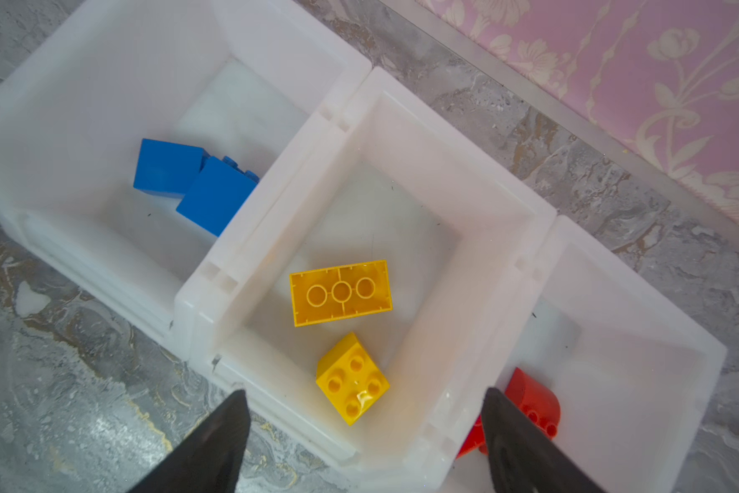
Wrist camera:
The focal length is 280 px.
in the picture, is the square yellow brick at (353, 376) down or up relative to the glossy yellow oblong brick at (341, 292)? down
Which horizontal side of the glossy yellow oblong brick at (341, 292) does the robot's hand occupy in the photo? right
